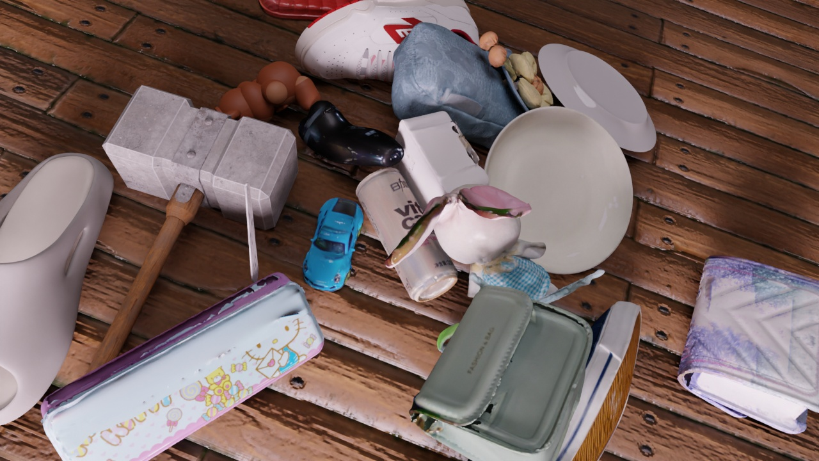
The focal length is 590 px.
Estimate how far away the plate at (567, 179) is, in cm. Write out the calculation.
Edges: (522, 113), (605, 260)
Actual size ≈ 18.5 cm
Size in the image = √((605 − 522)² + (260 − 113)²) = 169 px
Distance = focal length × actual size ÷ size in the image = 590 × 18.5 ÷ 169 = 64.6 cm
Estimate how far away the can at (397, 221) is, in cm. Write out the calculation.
Edges: (373, 172), (440, 296)
Actual size ≈ 14.3 cm
Size in the image = √((440 − 373)² + (296 − 172)²) = 141 px
Distance = focal length × actual size ÷ size in the image = 590 × 14.3 ÷ 141 = 59.8 cm
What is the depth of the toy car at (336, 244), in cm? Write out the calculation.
Edges: (343, 198), (320, 290)
Actual size ≈ 9.7 cm
Size in the image = √((343 − 320)² + (290 − 198)²) = 95 px
Distance = focal length × actual size ÷ size in the image = 590 × 9.7 ÷ 95 = 60.2 cm
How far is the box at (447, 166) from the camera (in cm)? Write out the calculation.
Edges: (415, 117), (452, 190)
Actual size ≈ 8.8 cm
Size in the image = √((452 − 415)² + (190 − 117)²) = 82 px
Distance = focal length × actual size ÷ size in the image = 590 × 8.8 ÷ 82 = 63.3 cm
